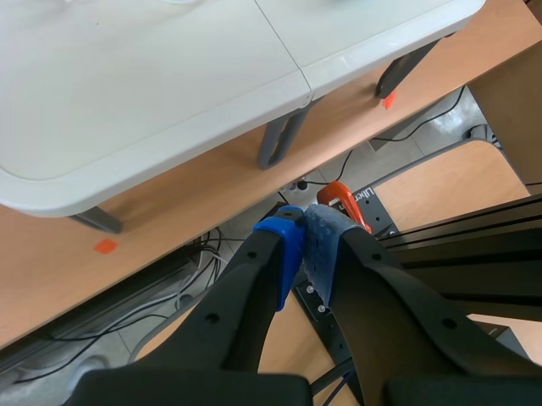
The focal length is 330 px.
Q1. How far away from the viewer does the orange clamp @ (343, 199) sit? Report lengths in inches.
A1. Roughly 19.4in from the viewpoint.

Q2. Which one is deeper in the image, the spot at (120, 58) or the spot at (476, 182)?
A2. The spot at (476, 182) is farther.

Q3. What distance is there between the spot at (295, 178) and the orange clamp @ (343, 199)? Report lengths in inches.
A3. It comes to 3.2in.

